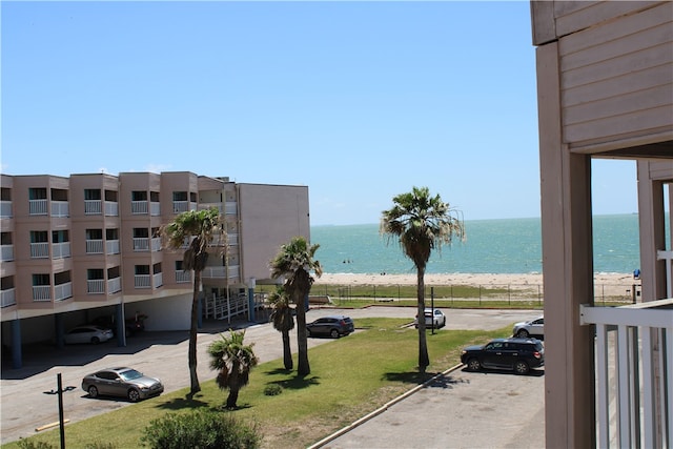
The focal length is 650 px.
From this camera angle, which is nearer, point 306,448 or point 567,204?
point 567,204

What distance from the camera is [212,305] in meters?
51.3

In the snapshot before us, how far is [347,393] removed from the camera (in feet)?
82.5

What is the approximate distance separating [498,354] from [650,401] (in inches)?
969

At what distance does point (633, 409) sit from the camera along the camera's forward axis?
515 cm

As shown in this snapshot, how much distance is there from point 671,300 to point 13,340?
1421 inches

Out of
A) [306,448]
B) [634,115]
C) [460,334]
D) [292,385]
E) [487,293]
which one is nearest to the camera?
[634,115]

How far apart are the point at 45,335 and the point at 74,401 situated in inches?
755

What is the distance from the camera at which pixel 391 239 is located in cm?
3095

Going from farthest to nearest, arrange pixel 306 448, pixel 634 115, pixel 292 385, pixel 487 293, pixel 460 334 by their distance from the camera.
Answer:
pixel 487 293, pixel 460 334, pixel 292 385, pixel 306 448, pixel 634 115

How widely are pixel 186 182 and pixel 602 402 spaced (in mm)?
41813

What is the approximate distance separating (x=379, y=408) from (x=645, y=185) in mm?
14073

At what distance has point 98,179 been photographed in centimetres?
3969

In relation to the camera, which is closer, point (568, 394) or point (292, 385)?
point (568, 394)

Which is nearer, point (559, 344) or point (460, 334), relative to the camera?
point (559, 344)

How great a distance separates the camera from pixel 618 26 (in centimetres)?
509

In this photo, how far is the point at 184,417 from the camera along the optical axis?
16109mm

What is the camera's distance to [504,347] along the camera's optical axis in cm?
2892

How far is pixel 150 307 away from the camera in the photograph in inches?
1853

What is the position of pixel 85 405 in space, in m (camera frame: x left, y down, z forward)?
(10.30, 7.43, 26.62)

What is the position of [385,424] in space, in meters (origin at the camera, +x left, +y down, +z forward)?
(-1.62, 6.63, 21.50)

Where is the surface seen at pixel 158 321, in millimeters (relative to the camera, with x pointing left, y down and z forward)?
(12897, 7000, 46906)

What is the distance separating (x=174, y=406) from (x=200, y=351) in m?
12.6
